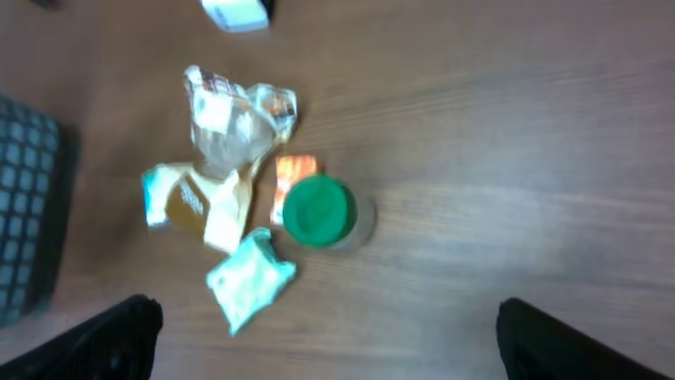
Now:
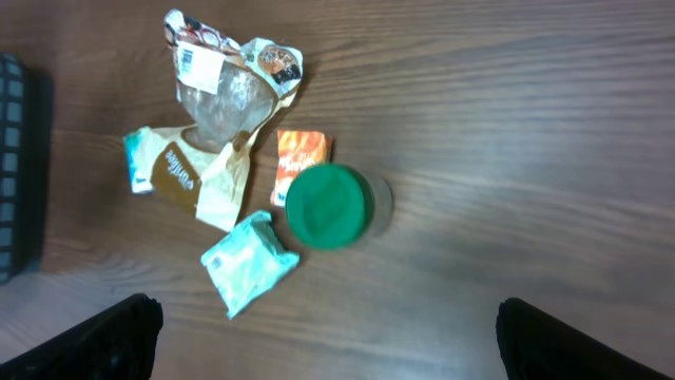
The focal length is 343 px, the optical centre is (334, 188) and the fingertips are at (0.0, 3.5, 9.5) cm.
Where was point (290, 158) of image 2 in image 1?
[286, 180]
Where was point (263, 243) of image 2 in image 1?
[263, 254]
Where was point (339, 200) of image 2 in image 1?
[327, 201]
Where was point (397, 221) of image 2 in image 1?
[380, 231]
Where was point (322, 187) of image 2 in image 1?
[312, 192]
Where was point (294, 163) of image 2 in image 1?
[290, 183]
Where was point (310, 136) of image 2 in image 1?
[303, 160]
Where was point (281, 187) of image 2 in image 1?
[279, 206]
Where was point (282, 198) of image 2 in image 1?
[280, 215]
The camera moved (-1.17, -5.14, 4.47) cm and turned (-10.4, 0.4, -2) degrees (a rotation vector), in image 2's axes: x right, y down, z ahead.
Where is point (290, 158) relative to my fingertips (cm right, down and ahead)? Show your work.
Same point in image 1: (286, 180)
Lens distortion: small
Without the rotation = (286, 180) rotated by (10.4, -0.4, 2) degrees = (284, 115)
Parallax in y = 115 − 158 = -43 px
Pixels from centre = 115 − 188 = -73 px
Depth = (focal length × move down − pixels from centre × move ahead) ÷ parallax = (343 × (-5.14) − (-73) × 4.47) ÷ (-43) = (-1763.02 − (-326.31)) ÷ (-43) = -1436.71 ÷ (-43) = 33.4 cm
Right of the camera = (x − centre x) × depth ÷ focal length = (290 − 334) × 33.4 ÷ 343 = -4.3 cm
Down from the camera = (y − centre y) × depth ÷ focal length = (158 − 188) × 33.4 ÷ 343 = -2.9 cm
Offset = (right, down, depth) − fingertips = (-4.3, -2.9, 33.4) − (0.0, 3.5, 9.5) = (-4.3, -6.4, 23.9) cm
Is that point where the fingertips would close? no
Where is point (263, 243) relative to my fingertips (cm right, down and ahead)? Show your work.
Same point in image 1: (263, 254)
Lens distortion: small
Without the rotation = (263, 254) rotated by (10.4, -0.4, 2) degrees = (261, 189)
Parallax in y = 189 − 243 = -54 px
Pixels from centre = 189 − 188 = 1 px
Depth = (focal length × move down − pixels from centre × move ahead) ÷ parallax = (343 × (-5.14) − 1 × 4.47) ÷ (-54) = (-1763.02 − 4.47) ÷ (-54) = -1767.49 ÷ (-54) = 32.7 cm
Right of the camera = (x − centre x) × depth ÷ focal length = (263 − 334) × 32.7 ÷ 343 = -6.8 cm
Down from the camera = (y − centre y) × depth ÷ focal length = (243 − 188) × 32.7 ÷ 343 = 5.2 cm
Offset = (right, down, depth) − fingertips = (-6.8, 5.2, 32.7) − (0.0, 3.5, 9.5) = (-6.8, 1.7, 23.2) cm
Is that point where the fingertips would close? no
